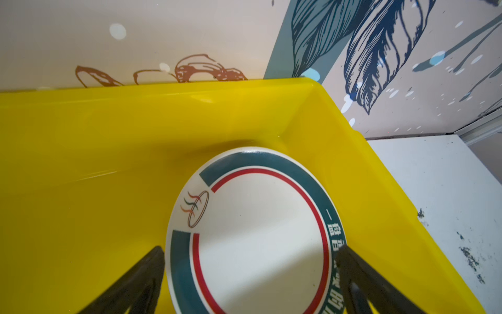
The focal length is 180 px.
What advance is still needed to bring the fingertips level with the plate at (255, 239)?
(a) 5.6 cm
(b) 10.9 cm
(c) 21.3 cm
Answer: a
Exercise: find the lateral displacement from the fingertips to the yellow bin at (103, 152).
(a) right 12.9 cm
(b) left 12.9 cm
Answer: b
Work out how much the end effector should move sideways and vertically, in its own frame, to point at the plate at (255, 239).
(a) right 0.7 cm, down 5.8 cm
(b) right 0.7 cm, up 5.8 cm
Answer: a
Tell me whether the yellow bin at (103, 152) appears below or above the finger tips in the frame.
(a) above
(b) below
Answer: a
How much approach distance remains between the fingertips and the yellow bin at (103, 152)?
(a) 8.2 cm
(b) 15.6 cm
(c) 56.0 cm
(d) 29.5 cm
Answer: a
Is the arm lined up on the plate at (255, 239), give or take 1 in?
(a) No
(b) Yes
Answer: a
